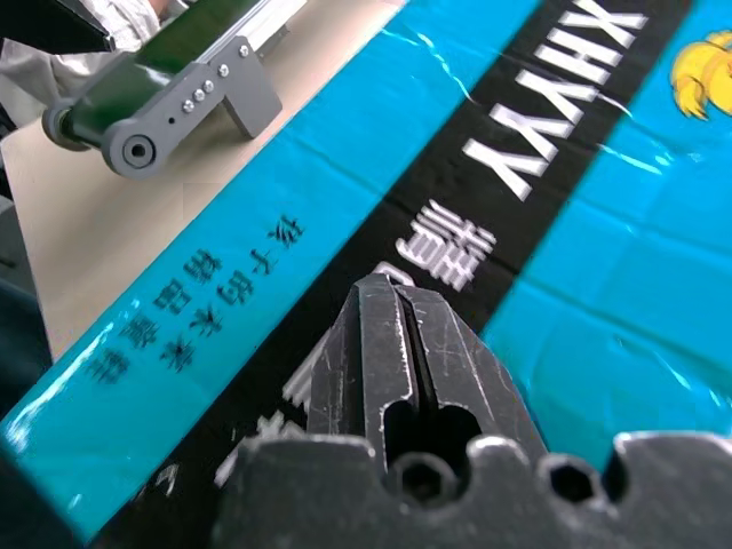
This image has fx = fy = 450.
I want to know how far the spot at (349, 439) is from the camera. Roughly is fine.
Maybe 0.05 m.

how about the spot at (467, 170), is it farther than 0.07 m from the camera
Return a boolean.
True

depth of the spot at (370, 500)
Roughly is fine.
It's roughly 0.04 m from the lens.

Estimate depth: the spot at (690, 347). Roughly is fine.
0.11 m or so.

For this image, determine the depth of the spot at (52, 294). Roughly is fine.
Looks like 0.31 m.

